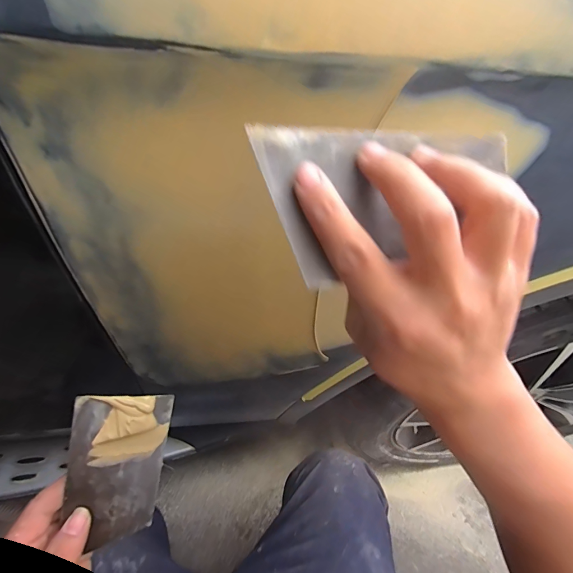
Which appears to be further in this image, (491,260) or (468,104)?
(468,104)

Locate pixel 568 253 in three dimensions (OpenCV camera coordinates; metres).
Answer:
(0.238, -0.028, 0.293)

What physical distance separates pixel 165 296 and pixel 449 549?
2.982 feet

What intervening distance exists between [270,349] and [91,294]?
0.178 m

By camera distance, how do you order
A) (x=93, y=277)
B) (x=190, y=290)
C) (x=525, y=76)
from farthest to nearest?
(x=190, y=290)
(x=93, y=277)
(x=525, y=76)

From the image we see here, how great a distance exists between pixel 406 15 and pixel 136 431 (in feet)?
1.067

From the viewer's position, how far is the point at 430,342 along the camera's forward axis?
0.522 feet

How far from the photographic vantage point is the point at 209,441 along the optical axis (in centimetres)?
65.6

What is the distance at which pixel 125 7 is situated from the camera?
16.7 cm

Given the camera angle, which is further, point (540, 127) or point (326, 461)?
point (326, 461)

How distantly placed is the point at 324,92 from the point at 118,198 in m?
0.146

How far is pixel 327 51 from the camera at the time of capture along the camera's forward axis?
191mm

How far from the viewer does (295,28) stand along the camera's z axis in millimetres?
184

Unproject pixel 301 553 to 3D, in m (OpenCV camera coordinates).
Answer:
(0.022, 0.388, 0.506)

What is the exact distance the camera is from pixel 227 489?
85.3 cm

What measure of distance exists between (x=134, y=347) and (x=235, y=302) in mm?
116

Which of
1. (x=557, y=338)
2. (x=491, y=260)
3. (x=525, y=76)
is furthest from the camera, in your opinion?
(x=557, y=338)

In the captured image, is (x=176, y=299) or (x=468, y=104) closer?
(x=468, y=104)

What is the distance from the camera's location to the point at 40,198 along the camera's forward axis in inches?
8.72

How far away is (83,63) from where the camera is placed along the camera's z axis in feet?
0.589

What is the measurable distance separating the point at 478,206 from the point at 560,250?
205 mm

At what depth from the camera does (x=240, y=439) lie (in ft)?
2.373

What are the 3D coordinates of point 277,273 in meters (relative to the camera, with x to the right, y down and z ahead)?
(-0.008, -0.011, 0.295)
